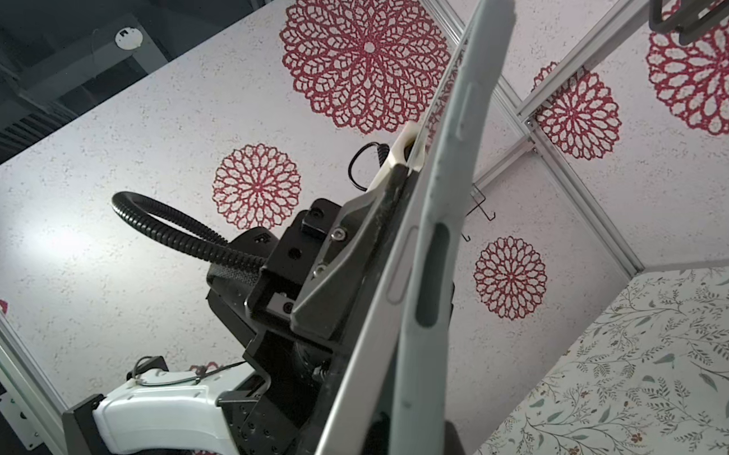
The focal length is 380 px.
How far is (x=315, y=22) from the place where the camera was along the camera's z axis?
0.867 m

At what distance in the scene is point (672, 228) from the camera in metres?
0.655

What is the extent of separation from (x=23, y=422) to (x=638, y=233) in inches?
50.22

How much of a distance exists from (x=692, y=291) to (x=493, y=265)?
35.6 cm

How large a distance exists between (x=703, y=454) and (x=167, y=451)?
1.896 feet

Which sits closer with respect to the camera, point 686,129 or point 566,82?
point 686,129

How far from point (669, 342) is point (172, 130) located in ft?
3.126

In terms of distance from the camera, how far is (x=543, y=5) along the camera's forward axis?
63.7cm

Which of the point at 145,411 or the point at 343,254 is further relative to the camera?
the point at 145,411

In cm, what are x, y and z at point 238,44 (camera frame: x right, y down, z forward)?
(-26.2, -36.6, 84.8)

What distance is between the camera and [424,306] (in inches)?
3.09

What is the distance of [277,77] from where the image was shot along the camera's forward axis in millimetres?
840

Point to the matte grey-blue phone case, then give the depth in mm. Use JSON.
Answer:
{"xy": [453, 163], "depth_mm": 90}

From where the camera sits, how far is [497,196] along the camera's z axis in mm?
822

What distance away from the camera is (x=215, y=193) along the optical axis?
0.795m

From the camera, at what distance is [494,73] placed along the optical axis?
0.101 meters

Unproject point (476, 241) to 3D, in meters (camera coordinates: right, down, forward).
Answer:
(0.251, 0.028, 0.805)

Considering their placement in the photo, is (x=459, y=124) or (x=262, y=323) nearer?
(x=459, y=124)
